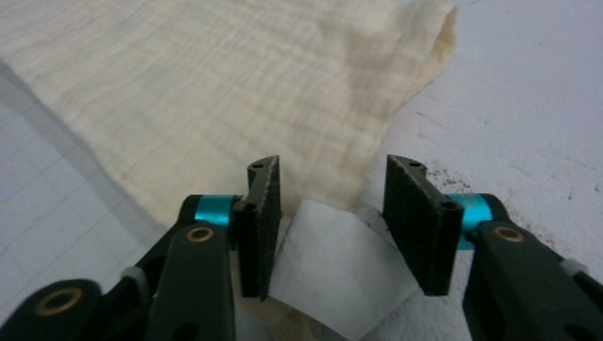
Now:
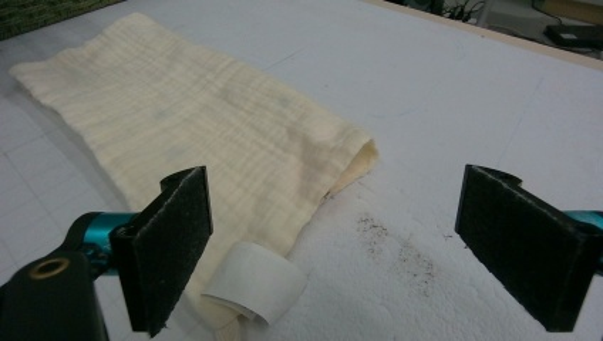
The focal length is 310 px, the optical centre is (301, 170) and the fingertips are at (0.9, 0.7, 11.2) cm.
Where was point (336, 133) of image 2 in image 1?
[396, 19]
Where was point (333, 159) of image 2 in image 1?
[403, 50]
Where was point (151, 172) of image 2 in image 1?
[122, 106]
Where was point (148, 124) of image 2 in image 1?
[108, 39]
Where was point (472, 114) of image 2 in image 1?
out of view
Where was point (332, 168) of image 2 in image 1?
[403, 62]
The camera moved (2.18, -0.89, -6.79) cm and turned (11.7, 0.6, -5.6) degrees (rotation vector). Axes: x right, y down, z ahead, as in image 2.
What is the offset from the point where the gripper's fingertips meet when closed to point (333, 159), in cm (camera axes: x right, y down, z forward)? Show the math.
In image 1: (403, 50)
Lens distortion: small
Corrected for the turn = (403, 50) rotated by (-11.7, -0.6, 5.6) degrees = (402, 128)
Parallax in x = 402 - 333 = 69 px
Pixels from centre = 402 - 301 = 101 px
Depth = (focal length · move right - pixels from centre · move ahead) / parallax = (310 · 2.18 - 101 · (-6.79)) / 69 = (675.8 - (-685.79)) / 69 = 1361.59 / 69 = 19.7 cm
Right of the camera = (x - centre x) · depth / focal length = (333 - 301) · 19.7 / 310 = 2.0 cm
Down from the camera = (y - centre y) · depth / focal length = (159 - 170) · 19.7 / 310 = -0.7 cm
From the fingertips = (right, down, depth) - fingertips = (2.0, -0.7, 19.7) - (0.9, 0.7, 11.2) = (1.1, -1.4, 8.5) cm
Between the fingers? no
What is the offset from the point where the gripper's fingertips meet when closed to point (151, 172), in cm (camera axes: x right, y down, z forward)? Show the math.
In image 1: (122, 106)
Lens distortion: small
Corrected for the turn = (122, 106) rotated by (-11.7, -0.6, 5.6) degrees = (126, 153)
Parallax in x = 126 - 151 = -25 px
Pixels from centre = 126 - 301 = -175 px
Depth = (focal length · move right - pixels from centre · move ahead) / parallax = (310 · 2.18 - (-175) · (-6.79)) / (-25) = (675.8 - 1188.25) / (-25) = -512.45 / (-25) = 20.5 cm
Right of the camera = (x - centre x) · depth / focal length = (151 - 301) · 20.5 / 310 = -9.9 cm
Down from the camera = (y - centre y) · depth / focal length = (172 - 170) · 20.5 / 310 = 0.1 cm
From the fingertips = (right, down, depth) - fingertips = (-9.9, 0.1, 20.5) - (0.9, 0.7, 11.2) = (-10.8, -0.6, 9.3) cm
Between the fingers? no
